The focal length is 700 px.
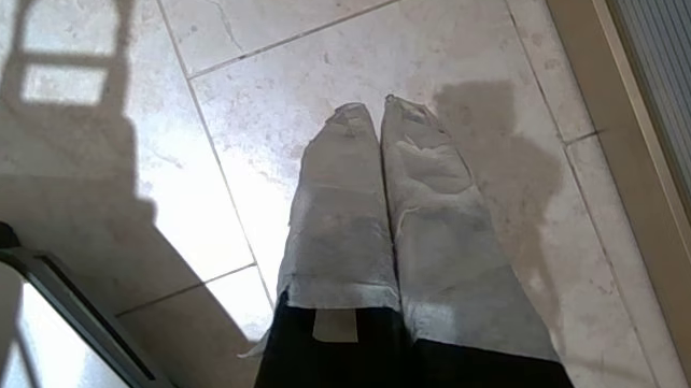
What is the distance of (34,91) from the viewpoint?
65.9 centimetres

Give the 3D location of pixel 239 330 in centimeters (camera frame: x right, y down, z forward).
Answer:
(-10.1, 12.9, 66.8)

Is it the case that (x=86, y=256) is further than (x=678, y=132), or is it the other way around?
(x=86, y=256)

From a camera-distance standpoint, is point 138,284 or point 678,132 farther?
point 138,284

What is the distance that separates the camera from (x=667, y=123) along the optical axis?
54.3cm

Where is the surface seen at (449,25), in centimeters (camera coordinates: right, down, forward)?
(10.0, -16.3, 66.6)

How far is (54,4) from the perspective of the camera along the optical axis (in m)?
0.657

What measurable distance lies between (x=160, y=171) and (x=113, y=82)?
0.098 metres

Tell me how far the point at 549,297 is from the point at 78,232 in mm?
455

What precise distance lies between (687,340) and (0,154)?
2.184ft

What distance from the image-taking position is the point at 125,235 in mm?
664

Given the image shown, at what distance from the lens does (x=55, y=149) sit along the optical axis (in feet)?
2.167

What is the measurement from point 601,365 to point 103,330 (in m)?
0.462

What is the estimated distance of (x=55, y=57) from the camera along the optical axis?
25.92 inches

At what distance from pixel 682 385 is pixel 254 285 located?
421 mm

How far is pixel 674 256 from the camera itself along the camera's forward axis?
613mm

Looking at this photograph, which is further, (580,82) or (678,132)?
(580,82)

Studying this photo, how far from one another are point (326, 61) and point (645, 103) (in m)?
0.283

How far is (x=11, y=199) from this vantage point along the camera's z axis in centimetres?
66.1

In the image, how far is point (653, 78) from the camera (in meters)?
0.538

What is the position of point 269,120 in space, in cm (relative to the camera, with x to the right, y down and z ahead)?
(-7.2, -7.1, 66.4)
